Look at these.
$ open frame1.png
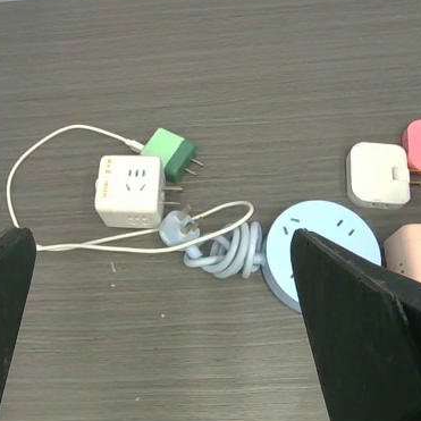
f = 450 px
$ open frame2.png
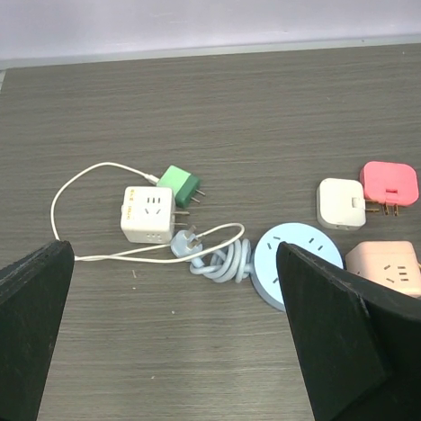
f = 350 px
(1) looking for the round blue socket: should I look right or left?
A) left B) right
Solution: B)
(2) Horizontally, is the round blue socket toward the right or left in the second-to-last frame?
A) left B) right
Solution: B)
